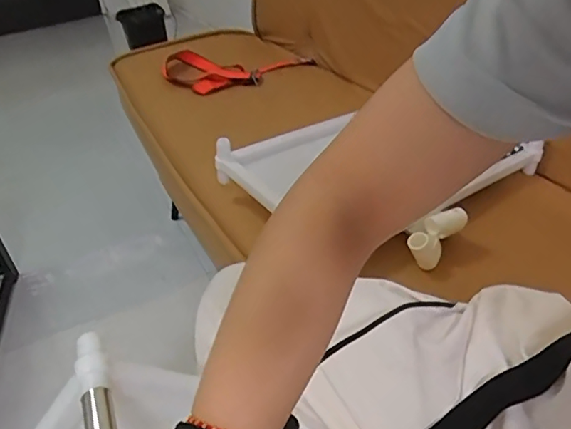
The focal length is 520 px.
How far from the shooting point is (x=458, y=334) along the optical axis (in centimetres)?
44.3

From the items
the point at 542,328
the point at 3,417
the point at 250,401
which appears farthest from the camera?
the point at 3,417

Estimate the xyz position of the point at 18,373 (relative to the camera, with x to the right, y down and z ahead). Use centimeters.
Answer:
(-56.2, 33.6, 108.7)

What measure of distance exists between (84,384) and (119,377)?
0.093 feet

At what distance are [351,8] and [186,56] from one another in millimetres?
490

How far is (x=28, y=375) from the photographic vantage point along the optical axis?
3.561ft

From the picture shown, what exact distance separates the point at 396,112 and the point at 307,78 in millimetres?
1179

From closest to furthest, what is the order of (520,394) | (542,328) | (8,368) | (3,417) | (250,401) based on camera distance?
(250,401), (520,394), (542,328), (3,417), (8,368)

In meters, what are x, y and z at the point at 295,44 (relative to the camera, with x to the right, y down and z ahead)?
(0.027, -0.478, 1.452)

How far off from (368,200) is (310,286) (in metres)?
0.06

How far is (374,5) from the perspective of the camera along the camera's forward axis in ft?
4.82

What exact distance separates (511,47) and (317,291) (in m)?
0.15

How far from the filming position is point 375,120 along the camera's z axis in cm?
28.0

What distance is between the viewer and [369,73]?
147.5 cm

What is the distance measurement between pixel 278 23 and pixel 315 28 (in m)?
0.10

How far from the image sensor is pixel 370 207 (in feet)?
0.91

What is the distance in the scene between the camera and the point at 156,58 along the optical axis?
1.54 meters

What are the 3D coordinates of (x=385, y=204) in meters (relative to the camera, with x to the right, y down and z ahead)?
(0.054, -0.005, 0.277)

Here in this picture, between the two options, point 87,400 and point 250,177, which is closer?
point 87,400

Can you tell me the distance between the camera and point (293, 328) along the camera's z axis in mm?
266

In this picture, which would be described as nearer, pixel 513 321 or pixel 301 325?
pixel 301 325

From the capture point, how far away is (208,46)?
1590mm

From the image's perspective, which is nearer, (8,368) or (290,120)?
(8,368)
